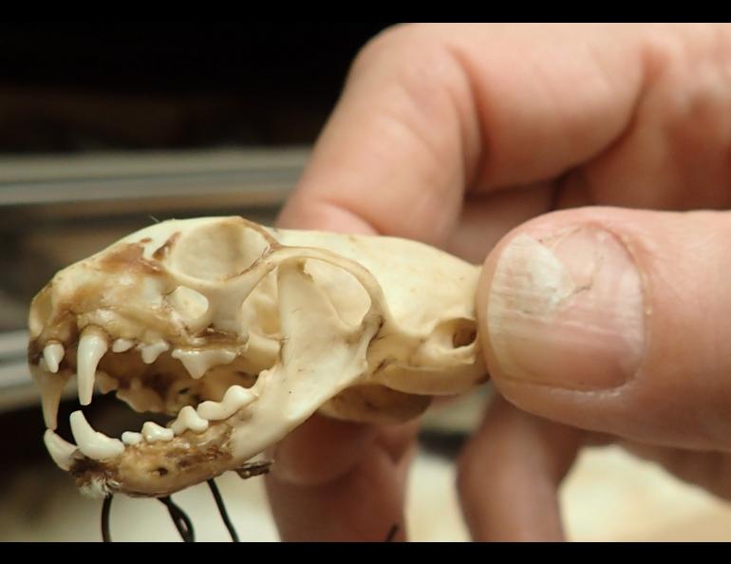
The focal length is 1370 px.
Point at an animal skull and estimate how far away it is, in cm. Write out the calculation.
Pixel: (245, 342)
Edges: (36, 376), (473, 308)
Span in pixels = √((473 - 36)² + (376 - 308)²) = 442 px
True span ≈ 4.5 cm
Depth = focal length × true span / span in pixels = 1370 × 4.5 / 442 = 13.9 cm
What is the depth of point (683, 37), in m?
0.204
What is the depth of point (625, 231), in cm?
14.7
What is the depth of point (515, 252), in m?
0.149
